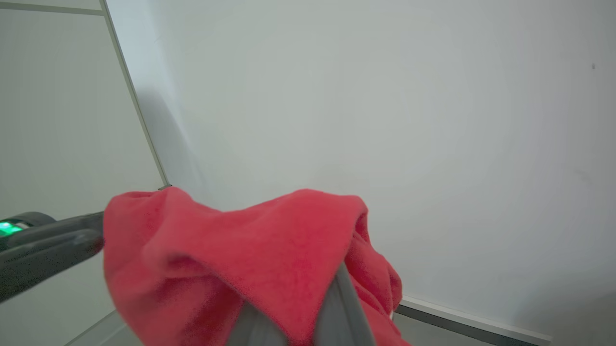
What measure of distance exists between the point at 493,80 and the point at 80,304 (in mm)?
894

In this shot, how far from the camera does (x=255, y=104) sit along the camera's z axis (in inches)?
25.98

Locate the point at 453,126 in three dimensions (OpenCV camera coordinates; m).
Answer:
(0.265, -0.117, 0.407)

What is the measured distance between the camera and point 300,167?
661 millimetres

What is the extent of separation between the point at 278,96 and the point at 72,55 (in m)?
0.411

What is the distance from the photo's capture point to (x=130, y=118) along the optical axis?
0.519 meters

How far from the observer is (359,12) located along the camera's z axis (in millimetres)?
416

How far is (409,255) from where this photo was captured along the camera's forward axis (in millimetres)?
572

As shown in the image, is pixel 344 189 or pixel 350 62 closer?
pixel 350 62

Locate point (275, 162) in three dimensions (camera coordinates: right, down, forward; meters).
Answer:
(-0.087, -0.091, 0.707)

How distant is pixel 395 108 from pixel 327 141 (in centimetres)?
17.8

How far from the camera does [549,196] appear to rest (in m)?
0.364

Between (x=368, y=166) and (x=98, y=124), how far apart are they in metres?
0.580

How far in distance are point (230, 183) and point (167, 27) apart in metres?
0.529

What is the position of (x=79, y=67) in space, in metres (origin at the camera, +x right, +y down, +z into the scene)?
(-0.430, -0.241, 0.428)

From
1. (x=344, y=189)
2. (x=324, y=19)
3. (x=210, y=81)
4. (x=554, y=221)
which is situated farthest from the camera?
(x=210, y=81)

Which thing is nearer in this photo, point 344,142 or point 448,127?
point 448,127

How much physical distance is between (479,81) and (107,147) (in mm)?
716

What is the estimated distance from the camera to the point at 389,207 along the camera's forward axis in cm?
55.0

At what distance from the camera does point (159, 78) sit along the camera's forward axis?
76.9cm

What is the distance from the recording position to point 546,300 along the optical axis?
16.85 inches

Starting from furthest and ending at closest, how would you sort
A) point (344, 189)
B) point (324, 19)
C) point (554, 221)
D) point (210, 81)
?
1. point (210, 81)
2. point (344, 189)
3. point (324, 19)
4. point (554, 221)

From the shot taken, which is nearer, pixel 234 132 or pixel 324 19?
pixel 324 19
